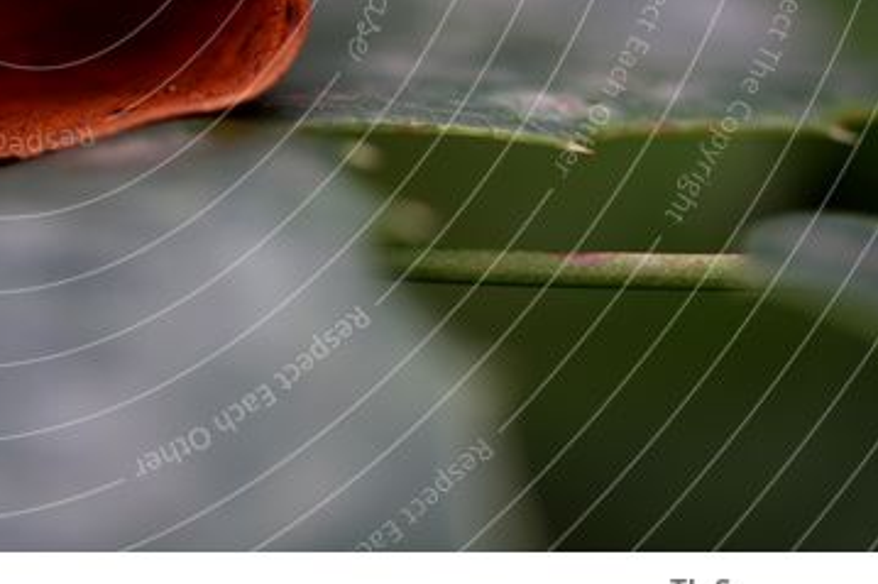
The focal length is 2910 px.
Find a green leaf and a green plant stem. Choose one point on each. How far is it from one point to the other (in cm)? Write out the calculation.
Green leaf: pixel (123, 367), depth ~ 13.6 cm
Green plant stem: pixel (580, 267), depth ~ 14.3 cm
Gap across the image ~ 2.3 cm
Depth gap = 14.3 - 13.6 = 0.7 cm
Straight-line distance = sqrt(gap across the image**2 + depth gap**2) = sqrt(2.3**2 + 0.7**2) = 2.4 cm
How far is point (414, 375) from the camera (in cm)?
13.5
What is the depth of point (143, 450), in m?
0.135
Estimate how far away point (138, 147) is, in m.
0.139
